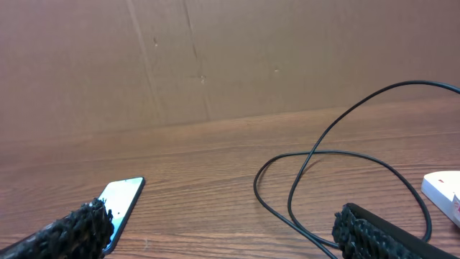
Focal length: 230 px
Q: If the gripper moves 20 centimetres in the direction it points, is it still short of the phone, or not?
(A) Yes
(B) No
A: A
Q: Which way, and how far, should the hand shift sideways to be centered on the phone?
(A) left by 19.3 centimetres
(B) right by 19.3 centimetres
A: A
